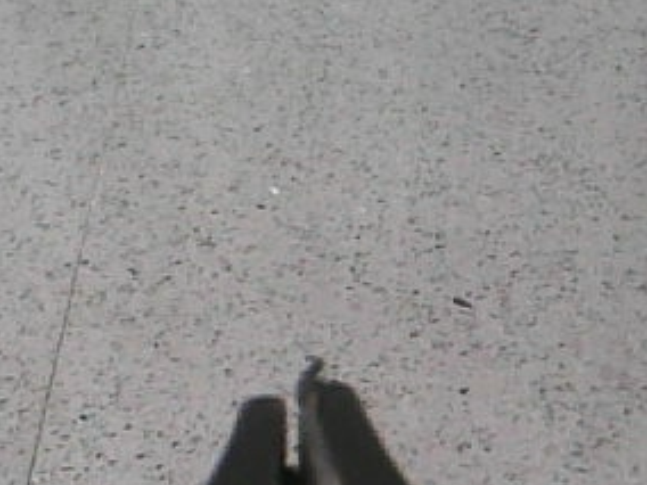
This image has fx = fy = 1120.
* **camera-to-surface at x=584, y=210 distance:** 37.4 cm
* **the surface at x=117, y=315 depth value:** 34.9 cm
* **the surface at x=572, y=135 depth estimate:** 40.2 cm
